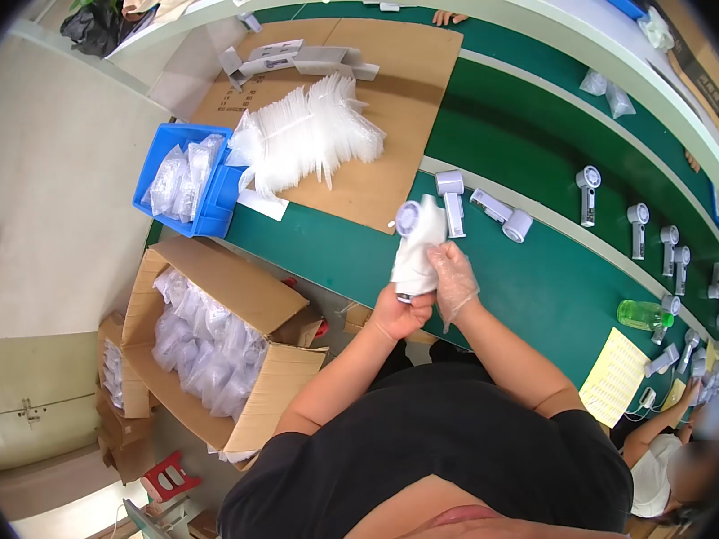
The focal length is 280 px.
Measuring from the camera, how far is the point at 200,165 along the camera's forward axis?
0.566 meters

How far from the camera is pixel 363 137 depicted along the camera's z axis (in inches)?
20.82

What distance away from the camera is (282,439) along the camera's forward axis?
31.9 cm

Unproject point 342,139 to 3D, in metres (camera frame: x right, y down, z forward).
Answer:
(-0.036, -0.280, 0.550)

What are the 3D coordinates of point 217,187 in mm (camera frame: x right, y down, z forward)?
(-359, -210, 617)

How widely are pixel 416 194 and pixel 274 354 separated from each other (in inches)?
17.18

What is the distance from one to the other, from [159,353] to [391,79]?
1.122 meters

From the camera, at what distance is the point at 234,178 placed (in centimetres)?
66.6

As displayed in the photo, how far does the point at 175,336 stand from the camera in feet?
2.501

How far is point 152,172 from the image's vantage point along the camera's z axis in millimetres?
671

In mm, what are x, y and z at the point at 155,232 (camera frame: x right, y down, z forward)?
(-1392, -266, 1516)

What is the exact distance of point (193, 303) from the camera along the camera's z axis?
2.441ft

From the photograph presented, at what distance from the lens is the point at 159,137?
2.129 feet

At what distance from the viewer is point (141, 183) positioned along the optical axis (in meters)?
0.668
